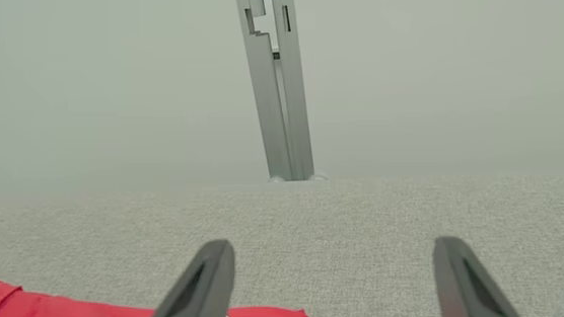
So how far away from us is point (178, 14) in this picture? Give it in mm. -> 776 mm
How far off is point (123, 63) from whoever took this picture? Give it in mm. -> 824 mm
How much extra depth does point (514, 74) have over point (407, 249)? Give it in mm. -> 363 mm
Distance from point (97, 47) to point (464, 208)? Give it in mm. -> 645 mm
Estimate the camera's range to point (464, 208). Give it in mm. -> 396 mm
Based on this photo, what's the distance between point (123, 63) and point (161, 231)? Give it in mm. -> 473 mm
